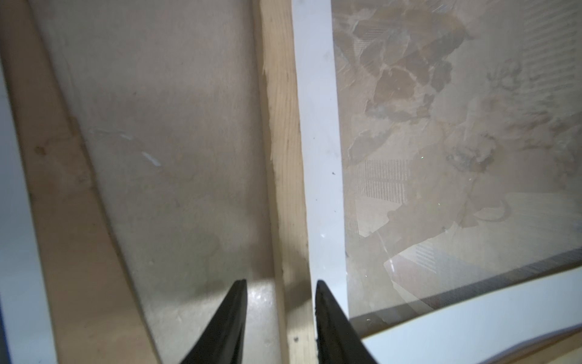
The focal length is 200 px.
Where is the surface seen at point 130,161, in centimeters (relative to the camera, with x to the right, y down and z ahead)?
(-7.0, -0.6, 9.6)

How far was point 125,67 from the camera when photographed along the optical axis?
9.3 centimetres

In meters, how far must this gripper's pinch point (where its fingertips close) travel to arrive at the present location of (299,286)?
0.01

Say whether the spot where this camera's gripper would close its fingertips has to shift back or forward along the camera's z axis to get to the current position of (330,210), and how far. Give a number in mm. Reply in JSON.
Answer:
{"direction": "forward", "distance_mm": 27}

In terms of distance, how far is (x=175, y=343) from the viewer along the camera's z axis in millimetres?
105

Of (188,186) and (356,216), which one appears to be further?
(356,216)

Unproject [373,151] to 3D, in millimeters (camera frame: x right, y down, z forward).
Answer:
(58, -14, 125)

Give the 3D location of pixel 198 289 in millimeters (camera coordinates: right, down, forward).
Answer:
(-43, 56, 106)

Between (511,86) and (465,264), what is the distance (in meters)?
0.13

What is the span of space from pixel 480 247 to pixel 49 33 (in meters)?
0.28

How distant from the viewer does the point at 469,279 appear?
5.93 inches

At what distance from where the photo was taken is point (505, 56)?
0.476ft

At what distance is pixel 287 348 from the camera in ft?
0.33

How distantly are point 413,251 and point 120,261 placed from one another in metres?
0.17

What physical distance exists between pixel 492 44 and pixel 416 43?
0.213 feet

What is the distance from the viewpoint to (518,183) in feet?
0.51

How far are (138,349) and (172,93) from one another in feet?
0.39

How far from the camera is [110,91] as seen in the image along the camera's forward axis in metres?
0.09

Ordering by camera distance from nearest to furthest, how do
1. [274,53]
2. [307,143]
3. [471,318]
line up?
[274,53] → [307,143] → [471,318]

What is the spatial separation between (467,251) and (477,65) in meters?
0.12

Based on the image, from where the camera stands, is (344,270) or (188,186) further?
(344,270)

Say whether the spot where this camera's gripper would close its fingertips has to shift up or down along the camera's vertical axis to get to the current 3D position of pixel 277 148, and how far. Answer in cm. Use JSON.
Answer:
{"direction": "up", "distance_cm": 6.3}

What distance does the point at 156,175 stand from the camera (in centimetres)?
9.9

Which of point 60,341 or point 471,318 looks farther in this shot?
point 471,318

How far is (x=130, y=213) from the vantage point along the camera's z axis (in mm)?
97

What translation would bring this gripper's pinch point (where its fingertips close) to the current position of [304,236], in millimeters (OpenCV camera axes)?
(13, -23, 5)

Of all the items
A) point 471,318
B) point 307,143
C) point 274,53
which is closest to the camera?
point 274,53
